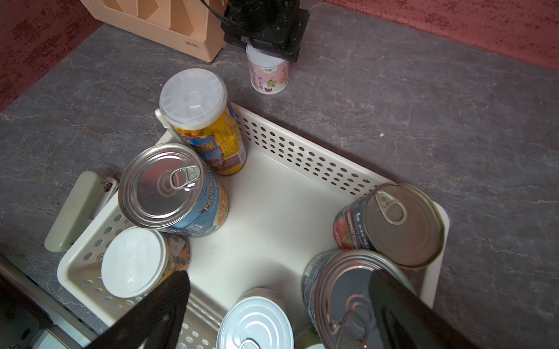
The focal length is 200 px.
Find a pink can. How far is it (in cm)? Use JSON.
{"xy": [268, 67], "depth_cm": 32.8}
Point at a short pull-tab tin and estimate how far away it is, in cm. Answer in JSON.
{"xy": [396, 217], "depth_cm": 18.6}
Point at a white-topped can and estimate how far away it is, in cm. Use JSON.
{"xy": [255, 324], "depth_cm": 19.5}
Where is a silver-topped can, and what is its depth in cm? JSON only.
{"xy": [173, 198], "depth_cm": 19.7}
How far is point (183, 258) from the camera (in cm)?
25.7
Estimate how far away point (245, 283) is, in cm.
26.3
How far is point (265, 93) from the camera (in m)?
0.377
